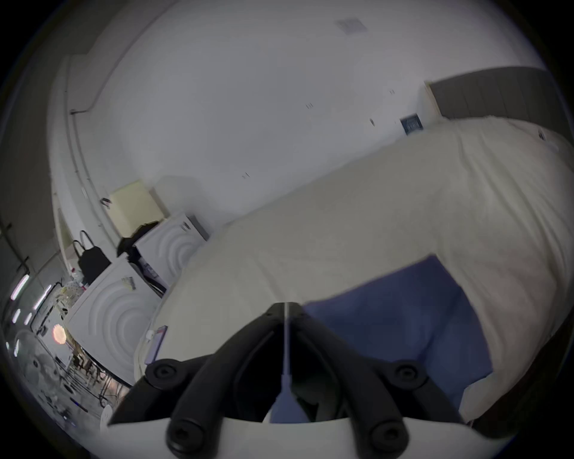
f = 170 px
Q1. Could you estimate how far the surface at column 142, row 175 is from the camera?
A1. 123.6 cm

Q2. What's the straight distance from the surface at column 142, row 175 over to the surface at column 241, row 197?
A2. 113.8 cm

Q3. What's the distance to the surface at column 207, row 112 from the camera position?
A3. 96.4 cm

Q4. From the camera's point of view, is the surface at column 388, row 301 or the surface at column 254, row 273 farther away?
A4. The surface at column 254, row 273

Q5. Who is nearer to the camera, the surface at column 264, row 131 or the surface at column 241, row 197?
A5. The surface at column 264, row 131

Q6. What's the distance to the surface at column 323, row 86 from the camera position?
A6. 83.1 cm

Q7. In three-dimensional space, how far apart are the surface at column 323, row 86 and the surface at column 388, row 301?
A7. 122.4 cm

